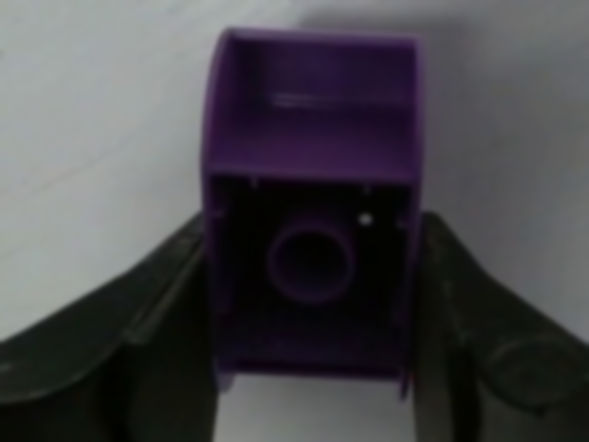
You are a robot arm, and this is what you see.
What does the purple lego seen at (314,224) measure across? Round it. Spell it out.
Three centimetres

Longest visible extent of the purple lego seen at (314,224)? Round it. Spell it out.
Six centimetres

